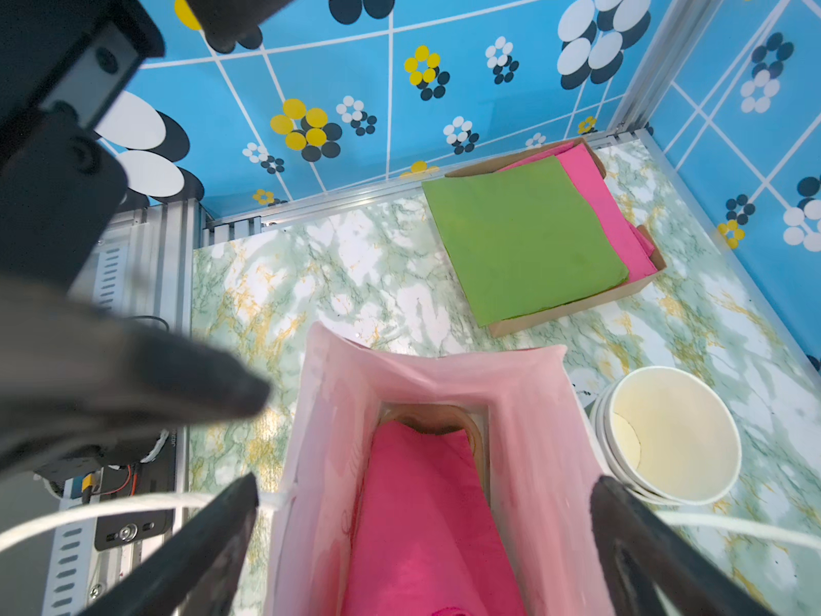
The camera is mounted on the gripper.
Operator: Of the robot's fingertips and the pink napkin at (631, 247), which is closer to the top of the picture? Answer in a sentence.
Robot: The pink napkin at (631, 247) is nearer the top of the picture than the robot's fingertips.
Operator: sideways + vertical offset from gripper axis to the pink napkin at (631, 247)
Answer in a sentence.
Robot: The alignment correction needed for the pink napkin at (631, 247) in the tool frame is 0.264m to the right and 0.045m down.
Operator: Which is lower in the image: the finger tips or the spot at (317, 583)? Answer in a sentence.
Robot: In the image, the spot at (317, 583) appears lower than the finger tips.
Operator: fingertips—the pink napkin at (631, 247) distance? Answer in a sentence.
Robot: The pink napkin at (631, 247) lies roughly 0.437m from the fingertips.
